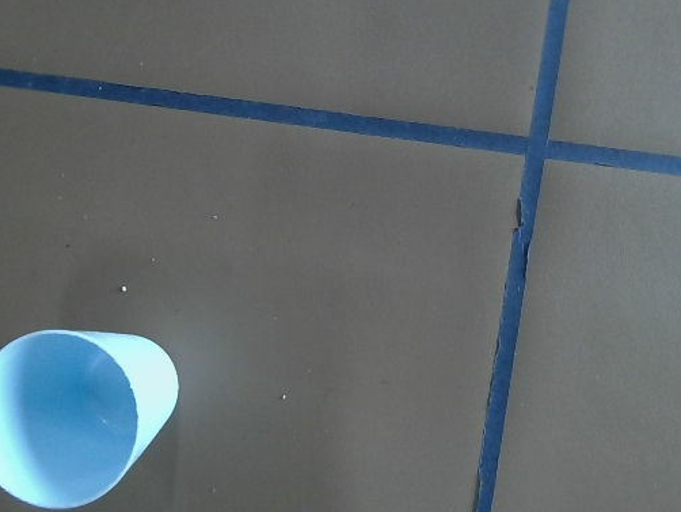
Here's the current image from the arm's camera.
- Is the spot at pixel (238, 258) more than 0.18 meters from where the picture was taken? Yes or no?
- Yes
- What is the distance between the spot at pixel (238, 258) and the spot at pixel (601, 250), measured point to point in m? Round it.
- 0.20 meters
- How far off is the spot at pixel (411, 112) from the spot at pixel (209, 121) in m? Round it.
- 0.11 meters
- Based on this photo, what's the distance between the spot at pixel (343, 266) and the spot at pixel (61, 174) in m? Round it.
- 0.17 meters
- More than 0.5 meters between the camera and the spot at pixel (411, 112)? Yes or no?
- No
